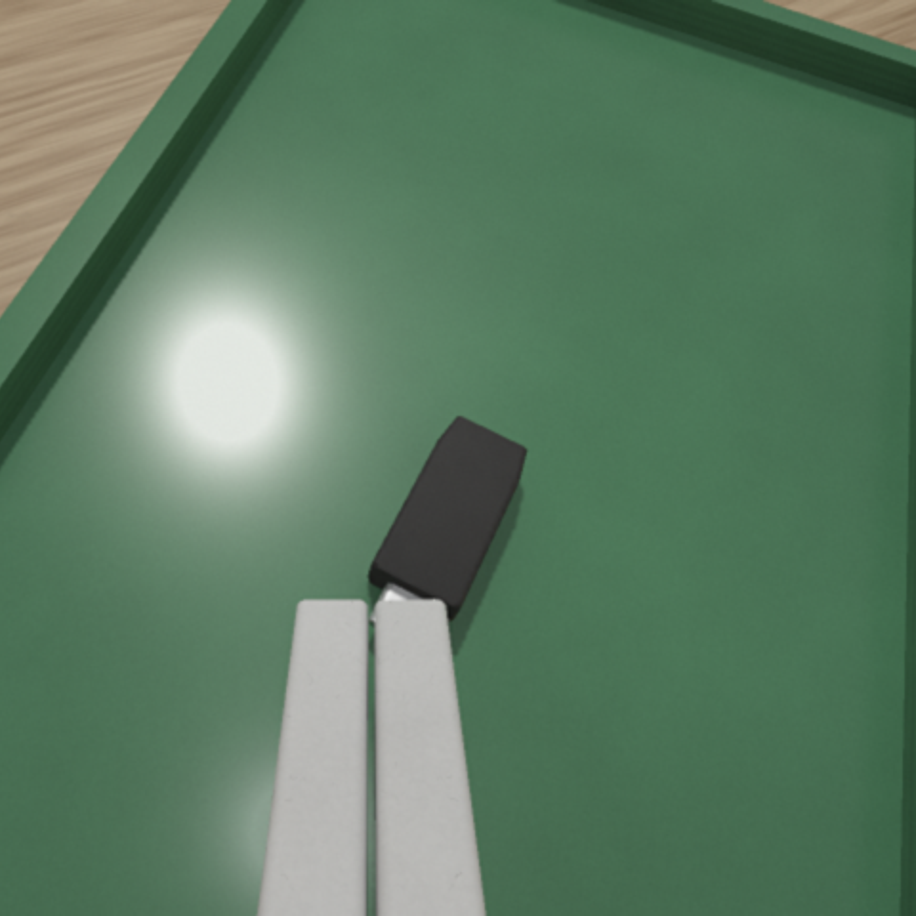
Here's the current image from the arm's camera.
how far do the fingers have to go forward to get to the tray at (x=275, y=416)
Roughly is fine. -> About 4 cm.
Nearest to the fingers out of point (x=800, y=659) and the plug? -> It would be the plug.
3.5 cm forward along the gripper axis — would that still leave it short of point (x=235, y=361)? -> yes
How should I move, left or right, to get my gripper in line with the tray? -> Hmm, left.
